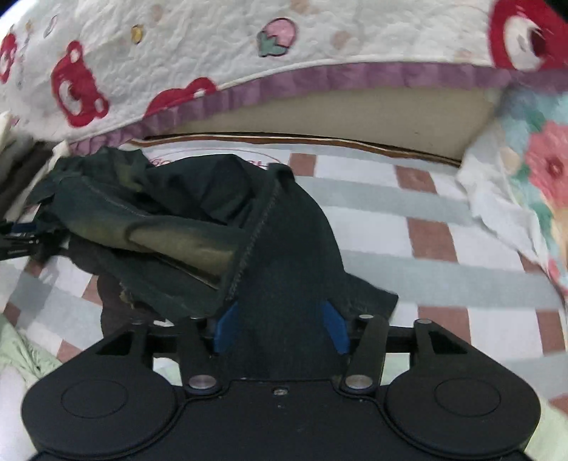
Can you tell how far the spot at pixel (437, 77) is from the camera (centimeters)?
Around 28.5 centimeters.
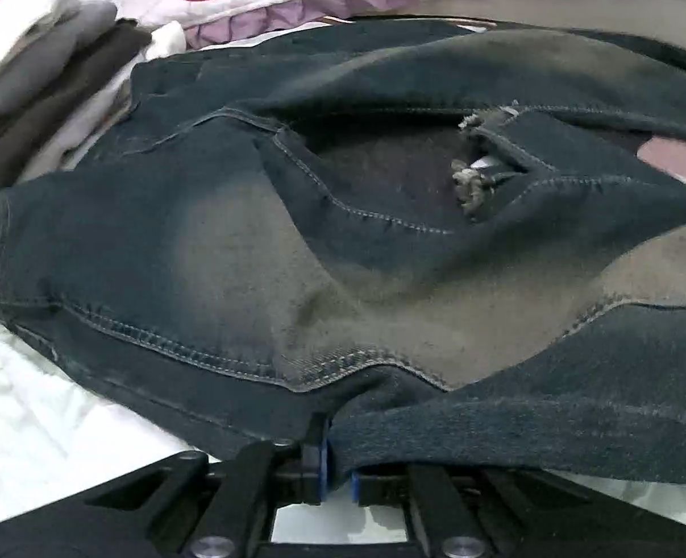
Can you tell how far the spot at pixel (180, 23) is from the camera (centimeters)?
Around 55.8 centimeters.
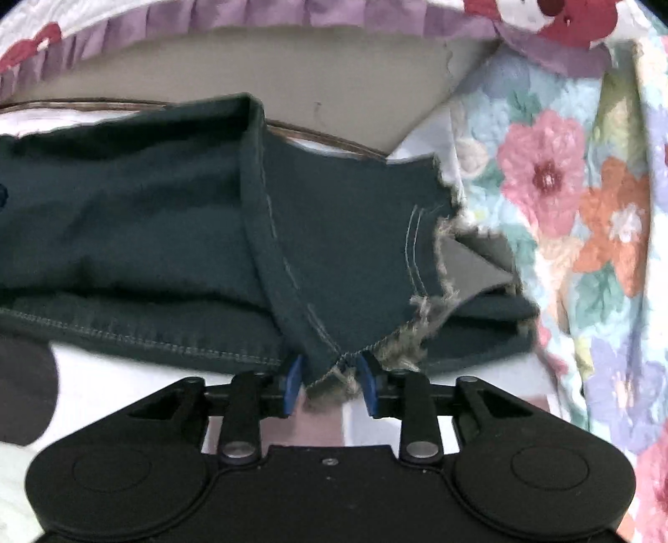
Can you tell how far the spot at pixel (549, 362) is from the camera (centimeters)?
Around 22.8 centimeters.
